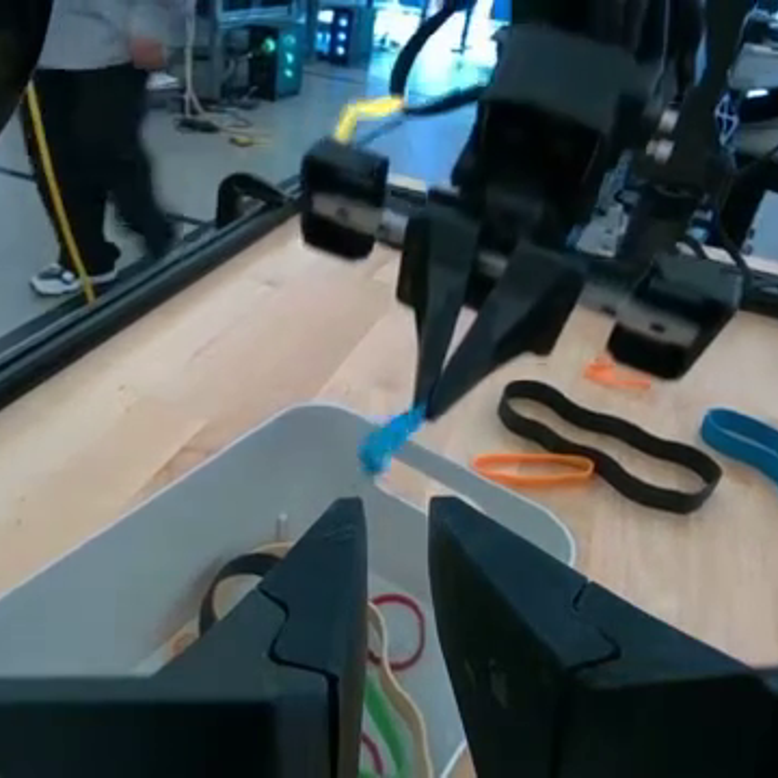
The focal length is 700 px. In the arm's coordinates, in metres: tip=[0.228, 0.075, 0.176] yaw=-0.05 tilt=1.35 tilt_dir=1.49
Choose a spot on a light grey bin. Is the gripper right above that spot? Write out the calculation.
Light grey bin: at (89, 619)
Where the gripper would land: below the picture
Gap right in the picture ≈ -0.080 m
Gap up in the picture ≈ 0.087 m
Picture right, in the arm's axes = (cos(yaw), sin(yaw)) = (cos(-0.05), sin(-0.05)) = (0.999, -0.050)
Picture up, in the arm's axes = (-sin(yaw), cos(yaw)) = (0.050, 0.999)
Move = gap right × picture right + gap up × picture up = -0.080 × (0.999, -0.050) + 0.087 × (0.050, 0.999) = (-0.076, 0.091) m
Target = tip + move = (0.228, 0.075) + (-0.076, 0.091) = (0.152, 0.166) m
Distance to move = √((-0.076)² + 0.091²) = 0.119 m
Lined up (within 0.02 m)? 0.119 ≥ 0.02, so no
